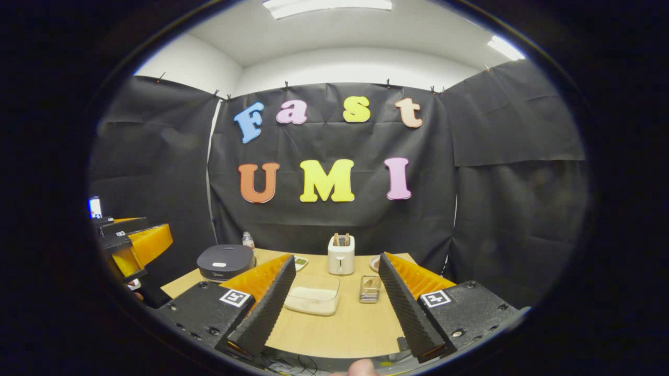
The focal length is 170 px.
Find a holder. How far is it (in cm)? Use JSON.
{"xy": [341, 255], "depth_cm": 71.7}
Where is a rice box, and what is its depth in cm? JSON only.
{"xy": [314, 300], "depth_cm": 44.2}
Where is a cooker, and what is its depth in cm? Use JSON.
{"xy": [225, 261], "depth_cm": 44.6}
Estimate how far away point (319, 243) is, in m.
1.088
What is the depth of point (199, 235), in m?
0.906
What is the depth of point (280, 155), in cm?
109.9
